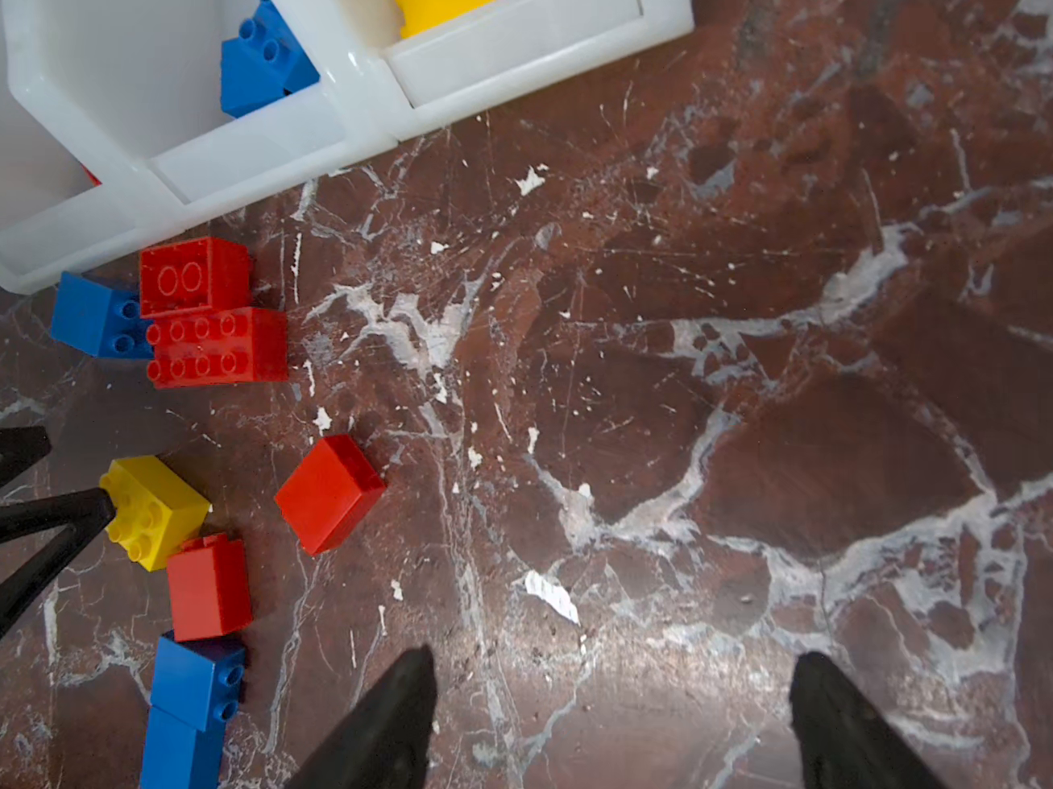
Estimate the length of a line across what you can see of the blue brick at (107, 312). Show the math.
True span ≈ 3.2 cm
Endpoints: (95, 356), (115, 289)
Span in pixels = √((115 − 95)² + (356 − 289)²) = 70 px
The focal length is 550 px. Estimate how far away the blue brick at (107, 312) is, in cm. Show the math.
Depth = focal length × true span ÷ span in pixels = 550 × 3.2 ÷ 70 = 25.1 cm
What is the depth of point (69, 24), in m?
0.21
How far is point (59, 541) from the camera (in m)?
0.22
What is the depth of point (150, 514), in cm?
26.0
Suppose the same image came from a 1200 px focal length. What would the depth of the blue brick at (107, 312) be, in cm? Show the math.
Depth = focal length × true span ÷ span in pixels = 1200 × 3.2 ÷ 70 = 54.9 cm
